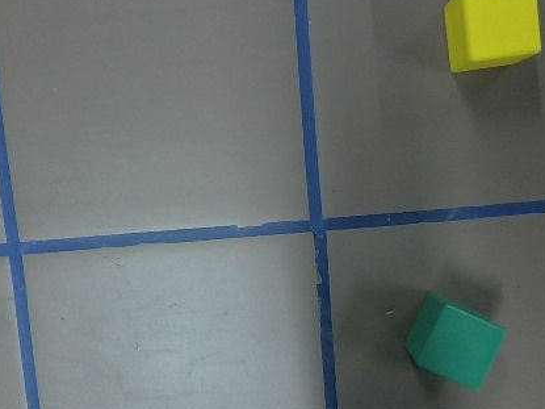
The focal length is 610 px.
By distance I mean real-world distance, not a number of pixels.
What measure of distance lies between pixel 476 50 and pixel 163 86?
8.99 inches

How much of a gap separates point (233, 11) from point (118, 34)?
8.9cm

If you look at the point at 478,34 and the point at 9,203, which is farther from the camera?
the point at 9,203

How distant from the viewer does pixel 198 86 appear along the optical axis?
472 mm

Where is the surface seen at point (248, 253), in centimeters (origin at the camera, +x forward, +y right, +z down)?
(47.9, -1.9, 3.8)

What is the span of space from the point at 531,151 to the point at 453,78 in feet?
0.272

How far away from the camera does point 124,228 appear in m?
0.479

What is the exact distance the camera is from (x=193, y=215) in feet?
1.567

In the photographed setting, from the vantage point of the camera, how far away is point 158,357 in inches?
19.08

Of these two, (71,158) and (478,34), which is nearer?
(478,34)

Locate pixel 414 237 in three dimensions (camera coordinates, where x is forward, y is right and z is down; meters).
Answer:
(0.478, 0.111, 0.026)

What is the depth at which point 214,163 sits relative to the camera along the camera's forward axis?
475mm

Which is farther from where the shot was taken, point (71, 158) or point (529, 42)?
point (71, 158)

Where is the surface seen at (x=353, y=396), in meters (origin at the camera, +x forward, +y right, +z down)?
(0.485, 0.066, 0.155)

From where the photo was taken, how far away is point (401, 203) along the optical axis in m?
0.476

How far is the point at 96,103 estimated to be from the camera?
0.473 metres

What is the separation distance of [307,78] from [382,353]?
0.735 ft

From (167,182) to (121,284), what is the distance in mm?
90

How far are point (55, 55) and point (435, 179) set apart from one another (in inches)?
12.06

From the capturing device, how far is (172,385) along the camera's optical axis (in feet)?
1.594

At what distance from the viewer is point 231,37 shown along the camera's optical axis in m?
0.470
